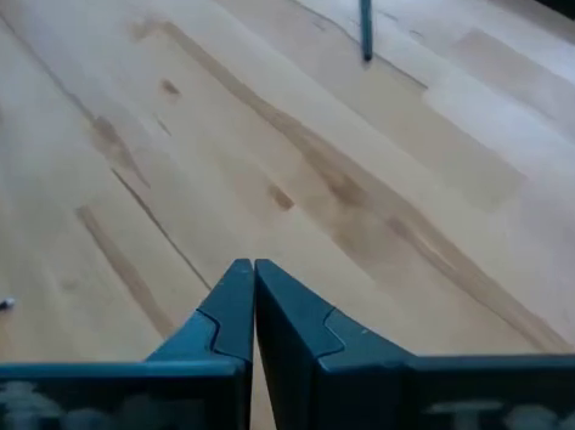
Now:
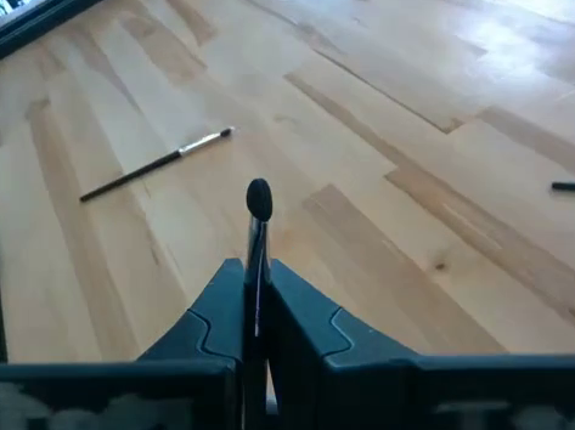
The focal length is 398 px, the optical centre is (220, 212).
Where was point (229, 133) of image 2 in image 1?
[9, 303]
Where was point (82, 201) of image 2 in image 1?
out of view
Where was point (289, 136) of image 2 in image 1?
[79, 317]
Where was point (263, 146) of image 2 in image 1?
[48, 330]
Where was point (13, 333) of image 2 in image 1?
out of view
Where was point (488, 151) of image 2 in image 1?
hidden
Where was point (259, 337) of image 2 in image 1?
on the gripper
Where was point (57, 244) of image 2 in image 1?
out of view
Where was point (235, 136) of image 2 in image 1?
[16, 310]
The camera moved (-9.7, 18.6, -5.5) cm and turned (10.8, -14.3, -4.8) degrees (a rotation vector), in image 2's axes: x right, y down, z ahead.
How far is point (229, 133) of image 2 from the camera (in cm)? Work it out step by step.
Match in image 1: (9, 303)
Lens distortion: small
With the camera's turn undone = (9, 303) rotated by (-10.8, 14.3, 4.8) degrees = (106, 360)
Shift in y = 360 - 133 = 227 px
Pixels from centre = 360 - 212 = 148 px
Depth = (focal length * move down - pixels from centre * move ahead) / shift = (398 * 18.6 - 148 * (-5.5)) / 227 = (7402.8 - (-814)) / 227 = 8216.8 / 227 = 36.2 cm
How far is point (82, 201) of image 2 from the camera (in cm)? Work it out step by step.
Match in image 1: out of view, so can't triangulate
Depth by eye ~ 37.0 cm
